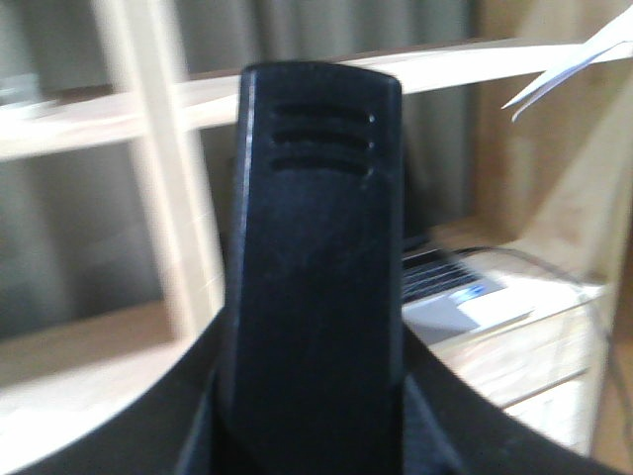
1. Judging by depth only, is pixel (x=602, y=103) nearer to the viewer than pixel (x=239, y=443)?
Nope
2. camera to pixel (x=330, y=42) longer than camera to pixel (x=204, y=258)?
Yep
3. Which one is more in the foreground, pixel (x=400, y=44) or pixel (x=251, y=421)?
Pixel (x=251, y=421)
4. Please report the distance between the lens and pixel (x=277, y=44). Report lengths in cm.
About 77.0cm
